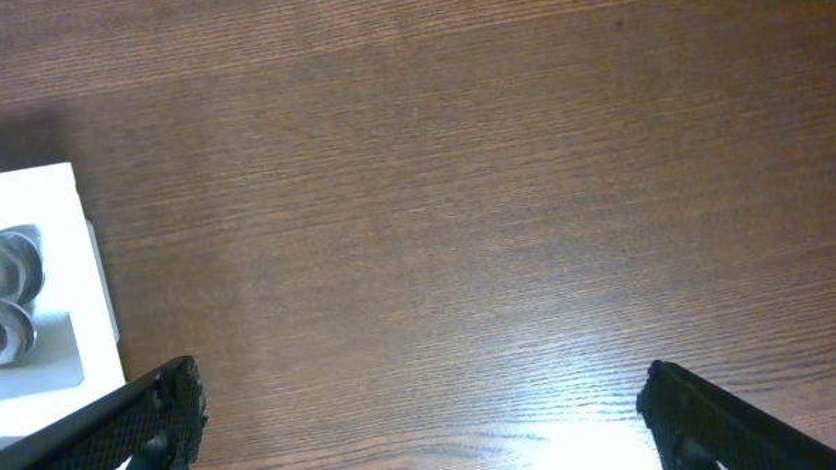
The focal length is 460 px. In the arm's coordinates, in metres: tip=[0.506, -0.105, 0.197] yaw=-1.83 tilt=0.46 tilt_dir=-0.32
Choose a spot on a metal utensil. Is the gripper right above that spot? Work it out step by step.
Metal utensil: at (4, 326)
Where the gripper would land: (414, 277)
Error right in the picture ~ -0.224 m
Error up in the picture ~ -0.024 m
Picture right, in the arm's axes = (cos(yaw), sin(yaw)) = (cos(-1.83), sin(-1.83)) = (-0.256, -0.967)
Picture up, in the arm's axes = (-sin(yaw), cos(yaw)) = (0.967, -0.256)
Move = error right * picture right + error up * picture up = -0.224 * (-0.256, -0.967) + (-0.024) * (0.967, -0.256) = (0.034, 0.223) m
Target = tip + move = (0.506, -0.105) + (0.034, 0.223) = (0.540, 0.118) m
Length of the move = sqrt(0.034**2 + 0.223**2) = 0.226 m
Lined up (within 0.02 m)? 0.226 >= 0.02, so no
